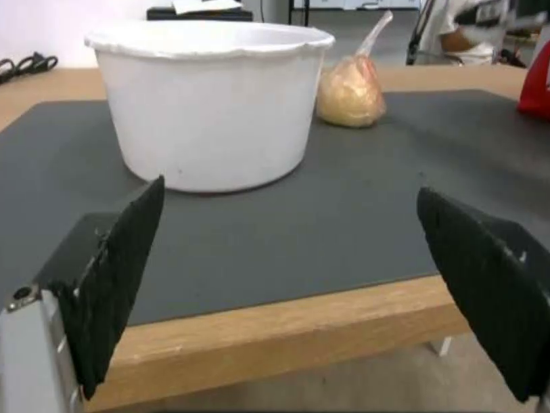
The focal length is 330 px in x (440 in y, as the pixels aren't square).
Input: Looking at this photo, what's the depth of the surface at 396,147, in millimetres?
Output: The z-distance from the camera to the surface at 396,147 is 400 millimetres.
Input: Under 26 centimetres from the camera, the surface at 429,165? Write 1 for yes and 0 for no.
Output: 0
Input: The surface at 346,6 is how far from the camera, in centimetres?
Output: The z-distance from the camera to the surface at 346,6 is 281.1 centimetres.
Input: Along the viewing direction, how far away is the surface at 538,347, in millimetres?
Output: From the lens, the surface at 538,347 is about 78 millimetres away.
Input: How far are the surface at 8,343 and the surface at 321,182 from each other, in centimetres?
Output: The surface at 8,343 and the surface at 321,182 sit about 27.7 centimetres from each other.
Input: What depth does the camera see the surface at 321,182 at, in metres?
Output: The distance from the camera to the surface at 321,182 is 0.320 metres.
